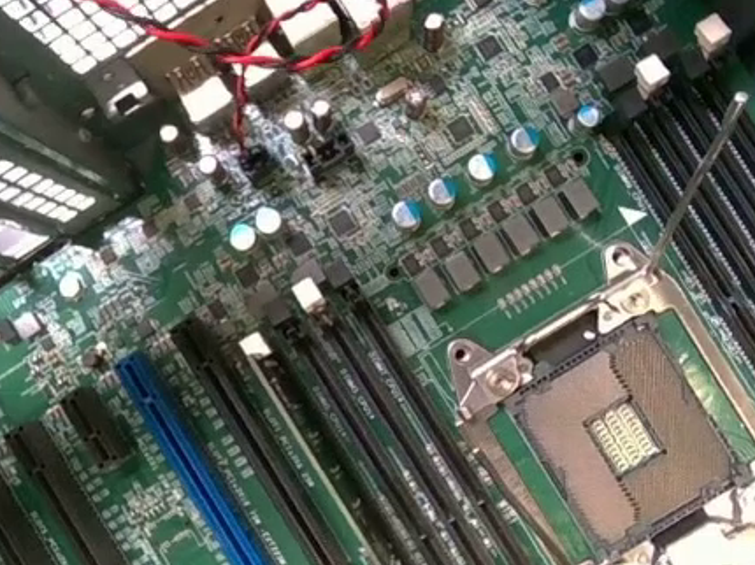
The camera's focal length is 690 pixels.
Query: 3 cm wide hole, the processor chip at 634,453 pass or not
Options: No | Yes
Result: No
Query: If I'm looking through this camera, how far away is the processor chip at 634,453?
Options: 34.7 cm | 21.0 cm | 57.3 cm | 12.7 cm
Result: 21.0 cm
